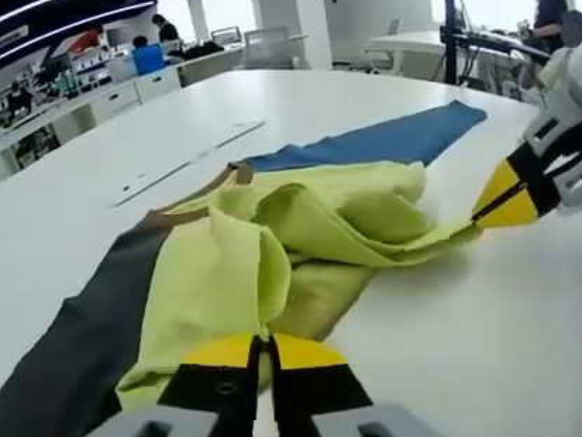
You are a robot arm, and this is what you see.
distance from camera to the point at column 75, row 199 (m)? 0.38 m
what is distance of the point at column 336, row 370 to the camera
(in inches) 3 in
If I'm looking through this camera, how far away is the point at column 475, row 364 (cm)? 14 cm
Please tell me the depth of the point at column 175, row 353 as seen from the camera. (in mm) 166 mm
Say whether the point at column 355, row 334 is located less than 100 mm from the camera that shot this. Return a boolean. false
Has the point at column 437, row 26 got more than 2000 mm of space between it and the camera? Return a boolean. true
